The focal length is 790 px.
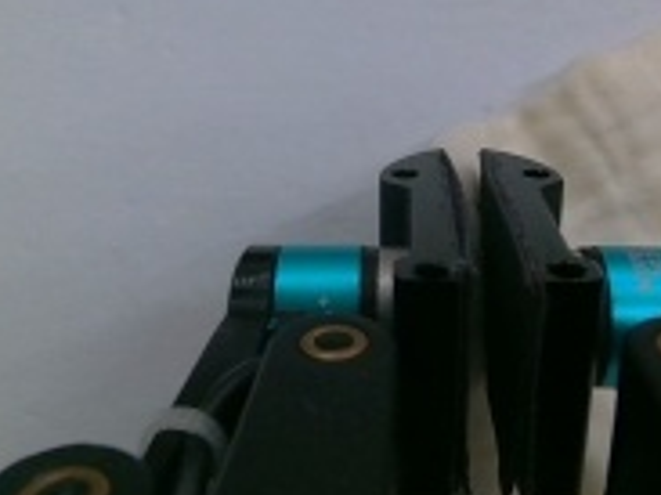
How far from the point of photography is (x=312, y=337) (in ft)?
0.24

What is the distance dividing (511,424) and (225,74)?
7.3cm

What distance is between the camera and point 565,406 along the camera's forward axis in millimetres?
78

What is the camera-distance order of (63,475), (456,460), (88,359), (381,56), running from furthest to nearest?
(381,56) > (88,359) > (456,460) > (63,475)

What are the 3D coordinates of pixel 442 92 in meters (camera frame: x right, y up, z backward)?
(0.019, 0.026, -0.127)

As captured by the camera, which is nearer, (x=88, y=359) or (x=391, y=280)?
(x=391, y=280)

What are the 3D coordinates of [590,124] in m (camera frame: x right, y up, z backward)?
(0.043, 0.020, -0.126)

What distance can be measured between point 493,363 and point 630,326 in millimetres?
17

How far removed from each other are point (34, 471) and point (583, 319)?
0.163ft

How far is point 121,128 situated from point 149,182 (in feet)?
0.04

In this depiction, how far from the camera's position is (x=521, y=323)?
0.08 m

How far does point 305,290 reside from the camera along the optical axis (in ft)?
0.27

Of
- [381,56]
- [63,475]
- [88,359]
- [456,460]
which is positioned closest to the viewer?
[63,475]

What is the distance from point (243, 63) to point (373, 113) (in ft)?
0.07

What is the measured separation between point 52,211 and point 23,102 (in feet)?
0.07

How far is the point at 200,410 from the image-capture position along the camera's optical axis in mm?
72

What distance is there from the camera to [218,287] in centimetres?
11.1

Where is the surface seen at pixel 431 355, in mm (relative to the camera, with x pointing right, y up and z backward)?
(10, -11, -79)

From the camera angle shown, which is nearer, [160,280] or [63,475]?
[63,475]

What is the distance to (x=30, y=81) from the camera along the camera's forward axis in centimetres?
12.4

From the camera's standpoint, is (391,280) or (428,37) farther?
(428,37)

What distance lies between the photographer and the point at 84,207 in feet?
0.38

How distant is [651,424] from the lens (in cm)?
6.5
